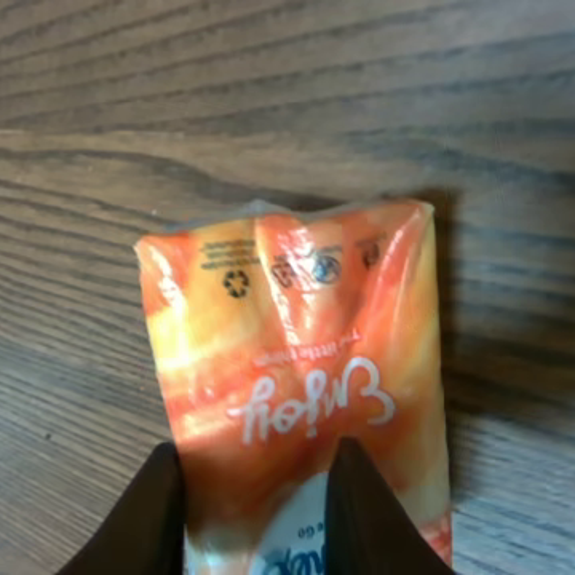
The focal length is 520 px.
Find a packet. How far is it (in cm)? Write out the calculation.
Location: (291, 296)
Opposite edges: (164, 395), (440, 378)
Size in pixels = sqrt((440 - 164)^2 + (395 - 378)^2) = 277 px
Physical size ≈ 5.1 cm
Distance = focal length * physical size / size in pixels = 520 * 5.1 / 277 = 9.6 cm
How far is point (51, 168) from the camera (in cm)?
15.7
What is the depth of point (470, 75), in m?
0.095
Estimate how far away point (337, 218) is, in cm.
9.1
